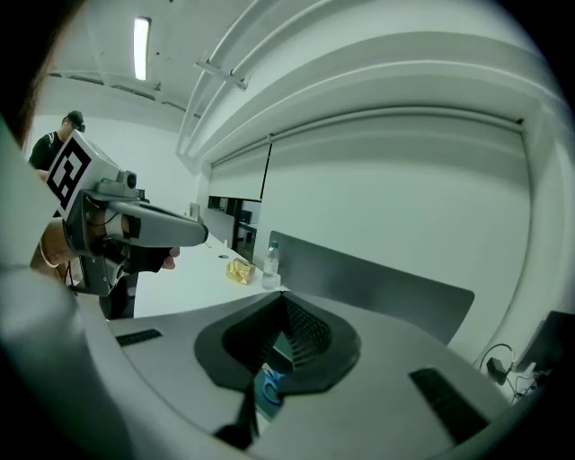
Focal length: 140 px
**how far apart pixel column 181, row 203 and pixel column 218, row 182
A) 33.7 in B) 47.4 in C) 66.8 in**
B) 47.4 in

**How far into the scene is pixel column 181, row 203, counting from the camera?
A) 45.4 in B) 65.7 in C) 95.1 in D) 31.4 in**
C) 95.1 in

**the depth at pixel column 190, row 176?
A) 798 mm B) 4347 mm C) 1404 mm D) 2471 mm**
D) 2471 mm

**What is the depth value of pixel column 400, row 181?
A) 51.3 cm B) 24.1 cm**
A) 51.3 cm

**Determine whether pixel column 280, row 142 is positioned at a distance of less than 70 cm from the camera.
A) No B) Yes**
A) No

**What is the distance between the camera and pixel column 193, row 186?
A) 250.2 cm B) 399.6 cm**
A) 250.2 cm

